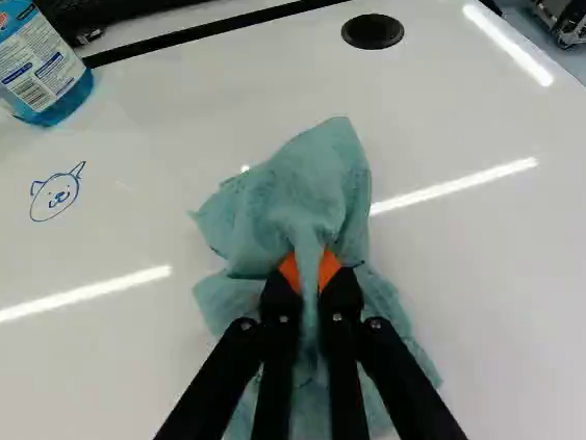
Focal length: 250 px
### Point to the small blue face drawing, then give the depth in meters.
(55, 192), 0.286m

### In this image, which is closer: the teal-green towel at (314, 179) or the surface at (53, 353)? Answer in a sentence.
Of the teal-green towel at (314, 179) and the surface at (53, 353), nearest the camera position is the teal-green towel at (314, 179).

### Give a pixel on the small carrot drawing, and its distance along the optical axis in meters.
I can't see the small carrot drawing here.

